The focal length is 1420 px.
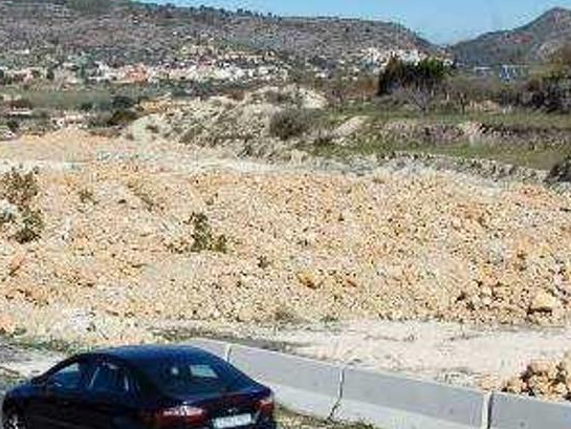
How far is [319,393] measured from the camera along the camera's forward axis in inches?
778

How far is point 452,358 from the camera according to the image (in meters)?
26.5

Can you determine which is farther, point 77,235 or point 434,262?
point 77,235

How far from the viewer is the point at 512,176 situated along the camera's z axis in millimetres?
67975

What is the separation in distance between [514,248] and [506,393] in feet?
73.6

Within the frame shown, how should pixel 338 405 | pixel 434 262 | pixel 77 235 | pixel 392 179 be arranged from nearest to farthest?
1. pixel 338 405
2. pixel 434 262
3. pixel 77 235
4. pixel 392 179

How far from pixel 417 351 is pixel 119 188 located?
108ft

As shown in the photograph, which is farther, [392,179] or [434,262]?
[392,179]

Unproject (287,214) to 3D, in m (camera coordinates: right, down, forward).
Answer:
(0.07, 0.00, 48.71)

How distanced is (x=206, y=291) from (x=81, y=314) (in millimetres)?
4459

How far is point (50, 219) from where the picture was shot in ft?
166

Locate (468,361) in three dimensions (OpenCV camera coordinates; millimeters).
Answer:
(3327, 2668, 26087)

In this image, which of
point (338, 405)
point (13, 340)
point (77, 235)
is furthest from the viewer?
point (77, 235)

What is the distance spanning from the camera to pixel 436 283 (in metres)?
33.4

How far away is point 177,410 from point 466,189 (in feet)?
138

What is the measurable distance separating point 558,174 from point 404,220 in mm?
23090

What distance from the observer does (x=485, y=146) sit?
255ft

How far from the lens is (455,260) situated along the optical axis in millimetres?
36692

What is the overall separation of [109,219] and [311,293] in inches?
640

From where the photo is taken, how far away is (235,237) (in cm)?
4166

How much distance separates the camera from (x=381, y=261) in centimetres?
3668

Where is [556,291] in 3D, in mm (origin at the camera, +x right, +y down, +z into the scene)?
(6039, 1708, 32118)

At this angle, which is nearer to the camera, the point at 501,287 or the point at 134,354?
the point at 134,354
